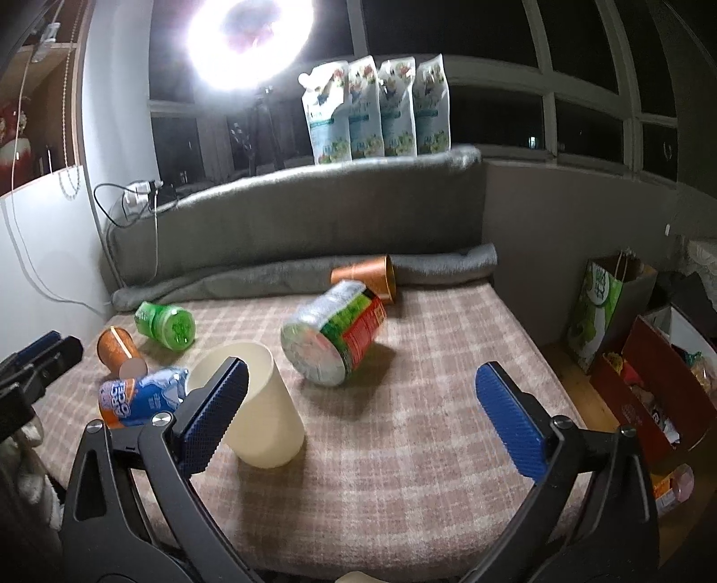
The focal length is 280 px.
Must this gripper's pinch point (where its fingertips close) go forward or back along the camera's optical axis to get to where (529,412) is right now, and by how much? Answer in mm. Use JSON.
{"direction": "back", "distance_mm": 62}

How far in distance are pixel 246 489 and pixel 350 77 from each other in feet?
2.068

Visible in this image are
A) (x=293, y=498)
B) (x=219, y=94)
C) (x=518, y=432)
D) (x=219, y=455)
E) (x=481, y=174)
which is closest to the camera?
(x=518, y=432)

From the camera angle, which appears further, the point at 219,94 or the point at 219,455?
the point at 219,94

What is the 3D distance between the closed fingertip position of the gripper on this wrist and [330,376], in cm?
14.3

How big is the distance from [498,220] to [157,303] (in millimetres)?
682

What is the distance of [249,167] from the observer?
49.7 cm

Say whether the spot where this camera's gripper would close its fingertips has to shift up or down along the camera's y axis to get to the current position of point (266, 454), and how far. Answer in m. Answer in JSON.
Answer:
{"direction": "down", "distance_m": 0.098}

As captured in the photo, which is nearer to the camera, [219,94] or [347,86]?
[347,86]

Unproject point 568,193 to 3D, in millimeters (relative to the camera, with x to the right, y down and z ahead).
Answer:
(392, -170, 388)

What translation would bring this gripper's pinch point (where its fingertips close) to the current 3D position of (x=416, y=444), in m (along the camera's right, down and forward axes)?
(0.047, 0.098, 0.072)

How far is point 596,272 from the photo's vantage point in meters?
0.416

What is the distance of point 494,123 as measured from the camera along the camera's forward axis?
0.982 meters

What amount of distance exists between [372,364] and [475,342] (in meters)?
0.124

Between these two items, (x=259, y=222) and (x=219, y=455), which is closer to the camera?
(x=219, y=455)

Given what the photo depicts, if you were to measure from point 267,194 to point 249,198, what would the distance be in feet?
0.113

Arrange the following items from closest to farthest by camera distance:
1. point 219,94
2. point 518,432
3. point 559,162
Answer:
1. point 518,432
2. point 219,94
3. point 559,162

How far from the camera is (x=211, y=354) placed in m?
0.194

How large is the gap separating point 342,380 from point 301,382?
5.8cm

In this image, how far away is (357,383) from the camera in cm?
27.4

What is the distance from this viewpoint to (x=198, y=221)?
1.460 ft

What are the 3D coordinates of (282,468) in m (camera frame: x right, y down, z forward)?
(-0.066, 0.157, 0.190)

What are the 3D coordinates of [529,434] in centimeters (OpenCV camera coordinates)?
(5.0, 4.4, 6.1)

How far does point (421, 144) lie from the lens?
0.490 m

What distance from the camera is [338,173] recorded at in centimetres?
40.7

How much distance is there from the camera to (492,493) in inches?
5.71

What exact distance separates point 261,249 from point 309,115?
0.292 m
